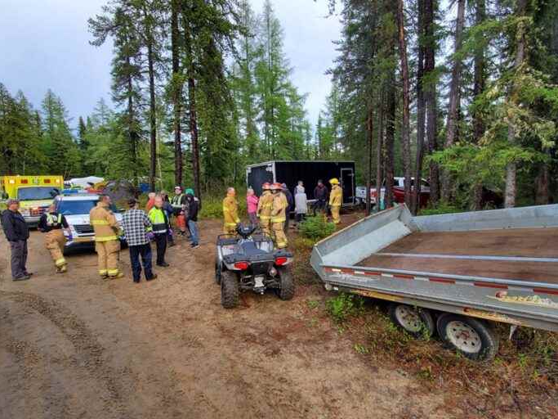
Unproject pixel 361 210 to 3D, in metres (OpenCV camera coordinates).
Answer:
(4.68, 0.07, 16.33)

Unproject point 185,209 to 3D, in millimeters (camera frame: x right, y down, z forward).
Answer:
(-3028, 15, 9461)

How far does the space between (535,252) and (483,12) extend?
1022cm

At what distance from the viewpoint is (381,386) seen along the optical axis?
302 cm

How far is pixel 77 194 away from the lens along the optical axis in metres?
9.71

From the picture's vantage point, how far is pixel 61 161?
144ft

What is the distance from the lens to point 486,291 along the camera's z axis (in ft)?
9.32

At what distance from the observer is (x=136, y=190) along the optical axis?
18.9 metres

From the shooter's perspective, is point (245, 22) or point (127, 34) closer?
point (127, 34)

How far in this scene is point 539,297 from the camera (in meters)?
2.52

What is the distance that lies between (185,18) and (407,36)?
371 inches

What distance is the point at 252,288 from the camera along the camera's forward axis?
5.02 metres

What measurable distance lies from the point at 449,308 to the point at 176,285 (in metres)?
5.10

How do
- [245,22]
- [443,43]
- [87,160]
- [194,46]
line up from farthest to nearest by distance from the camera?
[87,160] > [245,22] > [194,46] > [443,43]

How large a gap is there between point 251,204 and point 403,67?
6.91 m

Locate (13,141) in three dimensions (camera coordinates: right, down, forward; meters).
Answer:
(-27.16, -6.98, 30.42)

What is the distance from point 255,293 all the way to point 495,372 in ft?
12.6

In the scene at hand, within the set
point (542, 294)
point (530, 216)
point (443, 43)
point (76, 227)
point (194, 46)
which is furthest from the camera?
point (194, 46)

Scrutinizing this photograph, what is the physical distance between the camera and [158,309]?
506 cm

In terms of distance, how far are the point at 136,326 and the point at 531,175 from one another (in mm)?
12801

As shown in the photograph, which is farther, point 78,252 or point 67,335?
point 78,252

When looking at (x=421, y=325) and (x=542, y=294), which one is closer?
(x=542, y=294)

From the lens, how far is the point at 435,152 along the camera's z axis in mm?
7399
